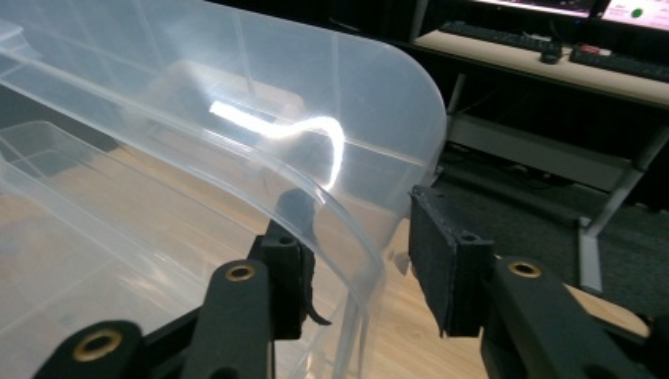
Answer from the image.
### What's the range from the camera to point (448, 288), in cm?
7.3 cm or so.

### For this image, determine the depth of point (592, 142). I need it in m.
It's 1.503 m away.

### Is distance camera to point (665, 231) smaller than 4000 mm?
Yes

